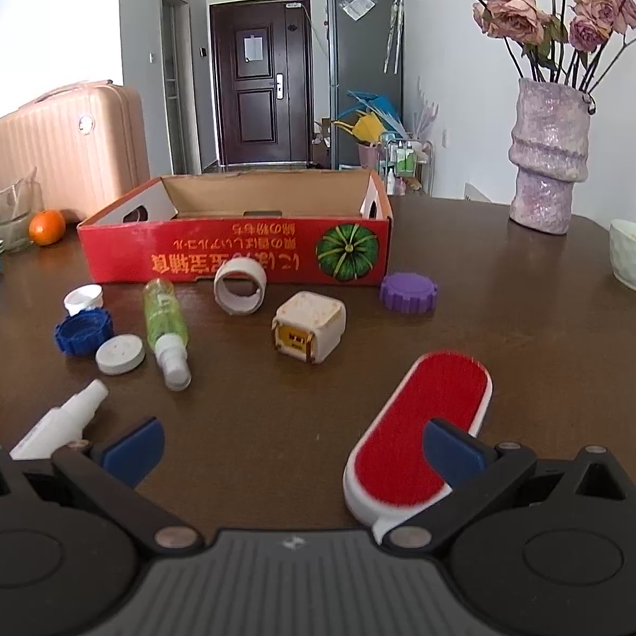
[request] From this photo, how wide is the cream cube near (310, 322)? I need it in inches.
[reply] About 2.0 in.
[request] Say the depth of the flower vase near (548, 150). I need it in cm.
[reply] About 45.8 cm.
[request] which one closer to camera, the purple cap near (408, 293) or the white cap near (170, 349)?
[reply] The white cap.
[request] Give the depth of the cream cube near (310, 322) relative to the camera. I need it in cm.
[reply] About 28.0 cm.
